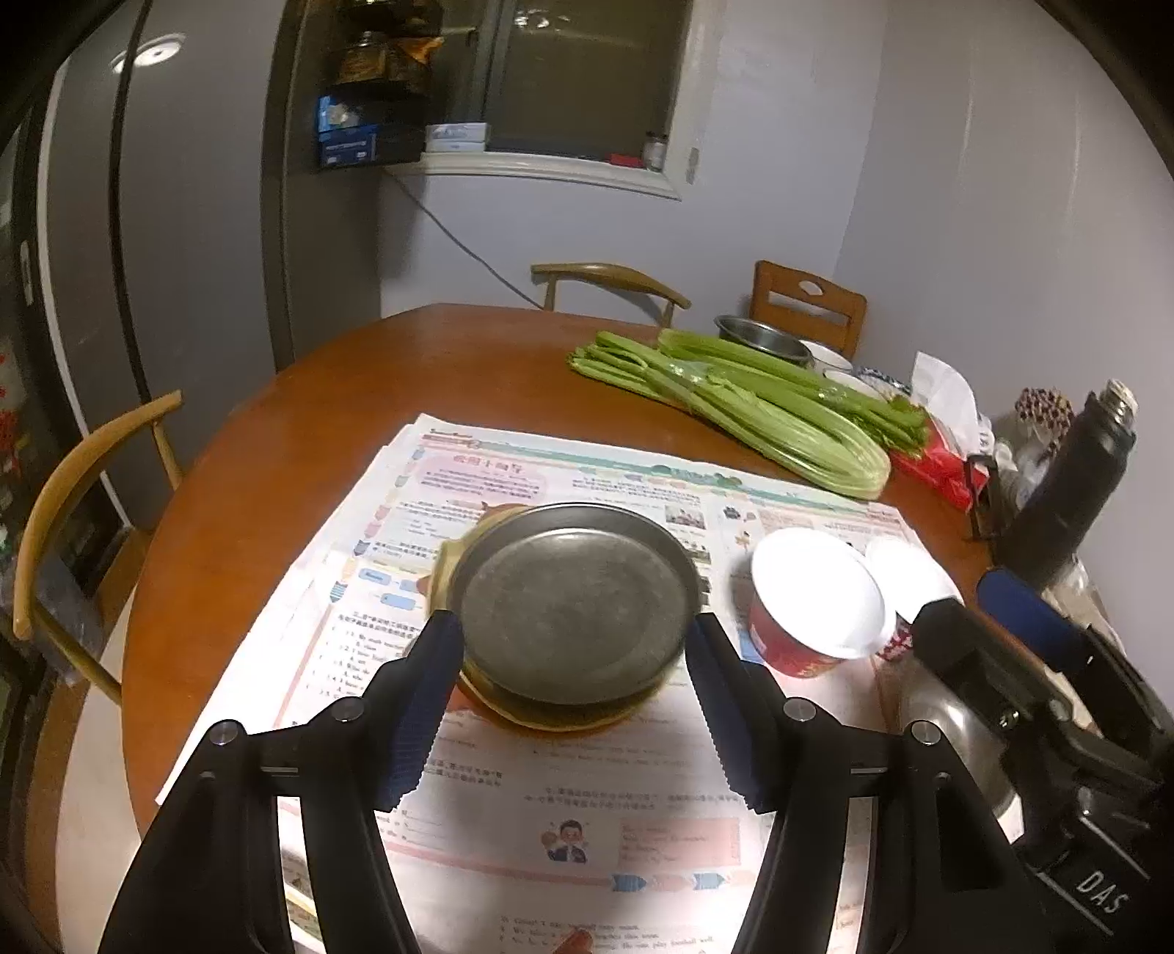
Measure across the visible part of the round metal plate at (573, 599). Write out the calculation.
Actual size ≈ 13.9 cm
Opposite edges: (449, 605), (698, 605)
Size in pixels = 698 - 449 = 249 px
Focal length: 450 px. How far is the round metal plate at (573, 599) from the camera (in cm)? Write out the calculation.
Depth = focal length × actual size / size in pixels = 450 × 13.9 / 249 = 25.1 cm
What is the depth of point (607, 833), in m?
0.179
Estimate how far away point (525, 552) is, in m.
0.286
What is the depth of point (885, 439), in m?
0.455
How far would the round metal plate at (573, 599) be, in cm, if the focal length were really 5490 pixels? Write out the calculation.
Depth = focal length × actual size / size in pixels = 5490 × 13.9 / 249 = 306.5 cm
